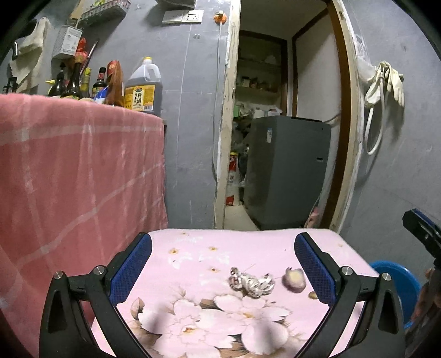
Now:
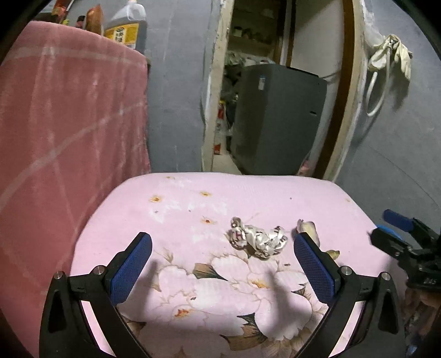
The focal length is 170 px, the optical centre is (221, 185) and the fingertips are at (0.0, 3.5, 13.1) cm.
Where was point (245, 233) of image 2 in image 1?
[241, 278]
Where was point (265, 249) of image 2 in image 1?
[255, 290]
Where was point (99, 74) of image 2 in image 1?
[125, 144]
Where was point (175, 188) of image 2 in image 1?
[189, 243]
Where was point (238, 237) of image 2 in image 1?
[235, 281]
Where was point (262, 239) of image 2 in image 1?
[252, 283]
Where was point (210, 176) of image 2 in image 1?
[218, 233]
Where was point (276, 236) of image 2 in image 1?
[264, 281]
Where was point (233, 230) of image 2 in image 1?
[232, 277]
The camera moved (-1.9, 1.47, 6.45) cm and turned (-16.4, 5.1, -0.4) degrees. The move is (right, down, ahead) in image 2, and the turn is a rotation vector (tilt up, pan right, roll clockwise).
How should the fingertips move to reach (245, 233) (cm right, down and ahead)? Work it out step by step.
Match in image 1: (241, 278)
Lens distortion: too large to triangulate
Depth ≈ 17.1 cm
Right of the camera = (x − centre x) × depth / focal length = (245 − 221) × 17.1 / 170 = 2.4 cm
Down from the camera = (y − centre y) × depth / focal length = (233 − 185) × 17.1 / 170 = 4.8 cm
Offset = (right, down, depth) − fingertips = (2.4, 4.8, 17.1) − (0.0, 3.5, 13.1) = (2.4, 1.3, 4.0) cm
Between the fingers? no
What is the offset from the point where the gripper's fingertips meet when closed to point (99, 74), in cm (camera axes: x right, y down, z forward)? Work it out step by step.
Match in image 1: (125, 144)
Lens distortion: too large to triangulate
Depth ≈ 15.6 cm
Right of the camera ≈ -17.8 cm
Down from the camera ≈ -16.3 cm
Offset = (right, down, depth) − fingertips = (-17.8, -16.3, 15.6) − (0.0, 3.5, 13.1) = (-17.8, -19.8, 2.5) cm
Between the fingers? no
